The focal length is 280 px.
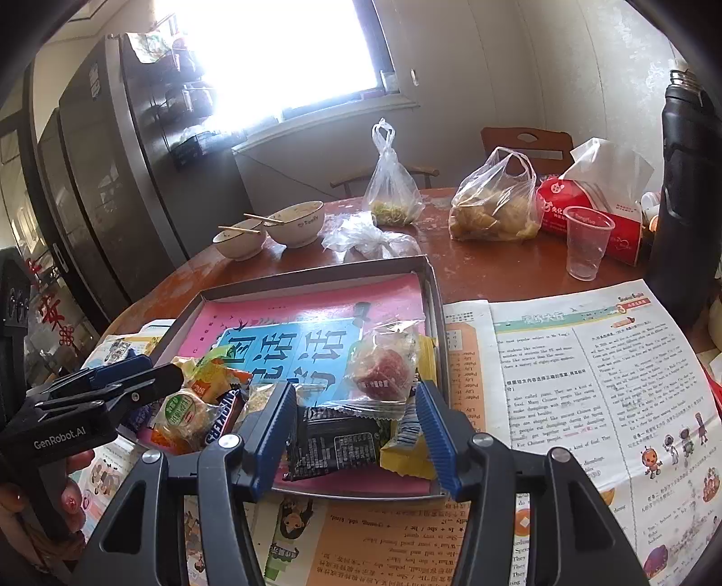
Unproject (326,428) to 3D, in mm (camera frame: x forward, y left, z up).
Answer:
(145, 18, -63)

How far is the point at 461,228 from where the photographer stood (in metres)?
0.363

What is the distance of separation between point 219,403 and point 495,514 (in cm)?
20.8

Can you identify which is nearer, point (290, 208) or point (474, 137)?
point (290, 208)

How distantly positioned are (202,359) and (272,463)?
18.5cm

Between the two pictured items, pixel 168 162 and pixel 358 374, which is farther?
pixel 168 162

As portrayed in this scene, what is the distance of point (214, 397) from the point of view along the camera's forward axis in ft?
0.651

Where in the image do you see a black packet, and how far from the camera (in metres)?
(334, 442), 0.140 metres

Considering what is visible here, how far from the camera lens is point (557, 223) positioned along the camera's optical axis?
307 mm

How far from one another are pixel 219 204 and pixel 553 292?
1.238 m

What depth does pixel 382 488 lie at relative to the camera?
0.131m

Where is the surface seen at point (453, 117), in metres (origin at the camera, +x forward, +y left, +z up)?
(0.940, -0.421, 0.873)

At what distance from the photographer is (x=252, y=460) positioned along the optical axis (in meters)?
0.070

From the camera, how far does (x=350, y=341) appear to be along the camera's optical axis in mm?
243

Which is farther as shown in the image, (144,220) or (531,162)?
(531,162)

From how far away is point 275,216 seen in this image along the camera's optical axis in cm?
49.9

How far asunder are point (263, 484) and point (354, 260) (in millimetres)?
352

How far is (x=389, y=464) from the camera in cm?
12.8
